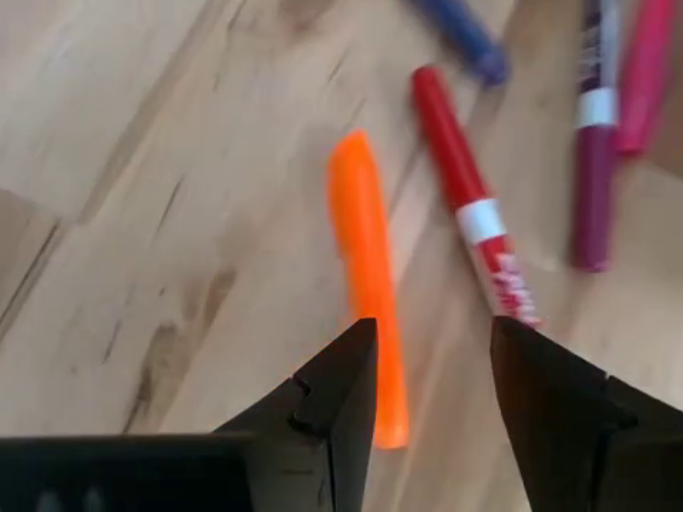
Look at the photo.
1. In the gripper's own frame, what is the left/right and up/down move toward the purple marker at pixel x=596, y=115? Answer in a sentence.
To aim the arm at the purple marker at pixel x=596, y=115, jog it 5cm right and 5cm up.
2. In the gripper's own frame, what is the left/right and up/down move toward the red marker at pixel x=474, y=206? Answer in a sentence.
To aim the arm at the red marker at pixel x=474, y=206, jog it 1cm right and 2cm up.
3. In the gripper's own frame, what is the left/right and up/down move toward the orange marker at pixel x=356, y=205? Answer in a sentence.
To aim the arm at the orange marker at pixel x=356, y=205, jog it 2cm left and 2cm up.
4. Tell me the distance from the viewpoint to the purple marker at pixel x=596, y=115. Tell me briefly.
The depth of the purple marker at pixel x=596, y=115 is 15cm.
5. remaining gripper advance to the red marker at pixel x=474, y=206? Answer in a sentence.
Projected onto the approach axis, the distance from the fingertips to the red marker at pixel x=474, y=206 comes to 4cm.
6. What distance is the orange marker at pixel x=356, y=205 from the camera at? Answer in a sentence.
From the look of it, the orange marker at pixel x=356, y=205 is 13cm from the camera.
